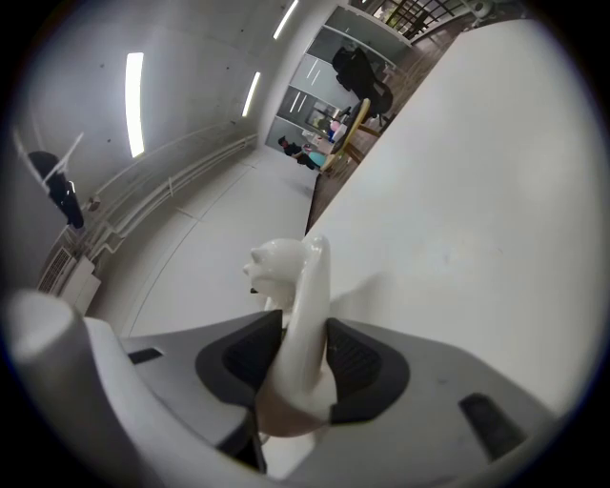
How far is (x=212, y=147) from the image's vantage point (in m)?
3.208

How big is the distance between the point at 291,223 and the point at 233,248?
1420 millimetres

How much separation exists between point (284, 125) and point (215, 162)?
2.719 metres

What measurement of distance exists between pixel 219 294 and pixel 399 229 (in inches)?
91.86

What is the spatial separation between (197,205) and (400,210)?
10.757 feet

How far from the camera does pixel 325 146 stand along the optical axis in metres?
0.873

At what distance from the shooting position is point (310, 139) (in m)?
0.802

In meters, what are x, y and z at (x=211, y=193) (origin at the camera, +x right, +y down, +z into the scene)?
(-2.024, -1.070, 2.743)

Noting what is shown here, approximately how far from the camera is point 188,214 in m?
2.251

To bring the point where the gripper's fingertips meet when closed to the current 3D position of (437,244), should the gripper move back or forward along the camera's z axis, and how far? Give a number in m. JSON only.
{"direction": "back", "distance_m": 0.024}

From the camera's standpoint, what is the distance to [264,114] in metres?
3.718

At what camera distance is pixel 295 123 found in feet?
12.759

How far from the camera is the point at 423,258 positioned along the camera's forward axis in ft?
0.294

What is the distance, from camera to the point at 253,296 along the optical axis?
2082mm

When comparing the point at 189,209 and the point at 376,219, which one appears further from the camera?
the point at 189,209

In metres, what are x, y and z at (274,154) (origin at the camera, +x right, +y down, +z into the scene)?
(-1.049, -3.218, 4.781)

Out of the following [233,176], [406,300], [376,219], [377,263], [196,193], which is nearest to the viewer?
[406,300]

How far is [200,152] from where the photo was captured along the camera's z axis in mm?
2878

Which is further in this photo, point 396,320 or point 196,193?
point 196,193

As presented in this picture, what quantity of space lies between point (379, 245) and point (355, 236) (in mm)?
48

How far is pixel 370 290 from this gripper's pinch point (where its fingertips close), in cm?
7.6

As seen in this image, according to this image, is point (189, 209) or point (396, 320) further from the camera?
point (189, 209)

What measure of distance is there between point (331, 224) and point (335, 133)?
2.395ft

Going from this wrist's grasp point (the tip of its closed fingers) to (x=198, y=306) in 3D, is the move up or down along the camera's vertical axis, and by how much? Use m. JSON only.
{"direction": "down", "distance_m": 0.857}

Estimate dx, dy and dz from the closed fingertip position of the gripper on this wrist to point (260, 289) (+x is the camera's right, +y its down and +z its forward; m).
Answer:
(-0.028, -0.014, 0.006)

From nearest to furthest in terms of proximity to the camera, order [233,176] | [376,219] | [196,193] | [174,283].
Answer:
[376,219] < [174,283] < [196,193] < [233,176]

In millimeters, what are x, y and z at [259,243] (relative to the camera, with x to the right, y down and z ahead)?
(-825, 35, 2641)
